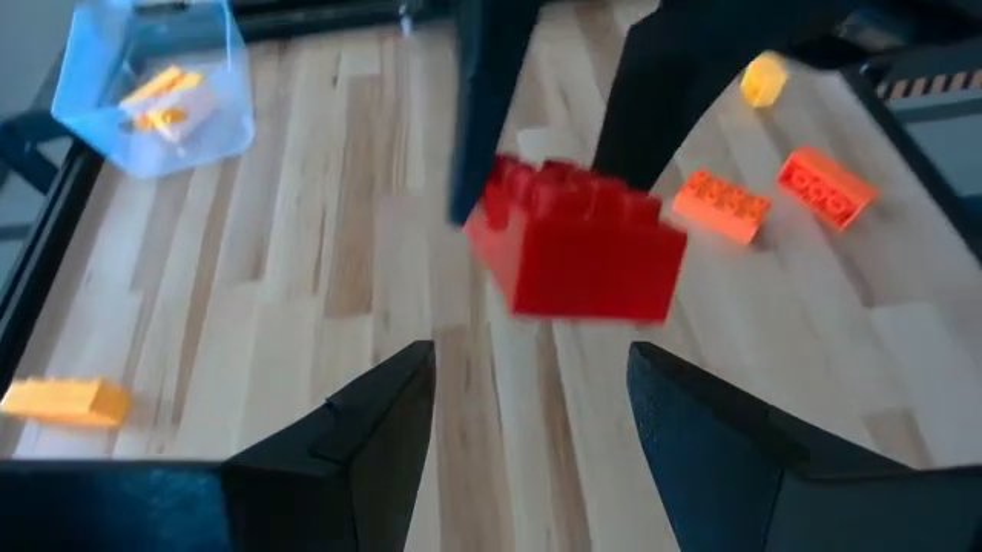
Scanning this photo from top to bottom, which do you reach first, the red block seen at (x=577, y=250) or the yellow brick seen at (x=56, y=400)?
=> the red block
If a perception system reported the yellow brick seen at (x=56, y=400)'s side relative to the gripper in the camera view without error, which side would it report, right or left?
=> left
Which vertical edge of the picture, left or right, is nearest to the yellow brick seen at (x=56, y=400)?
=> left
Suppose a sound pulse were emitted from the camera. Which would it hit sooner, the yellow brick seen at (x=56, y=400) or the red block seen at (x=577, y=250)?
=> the red block
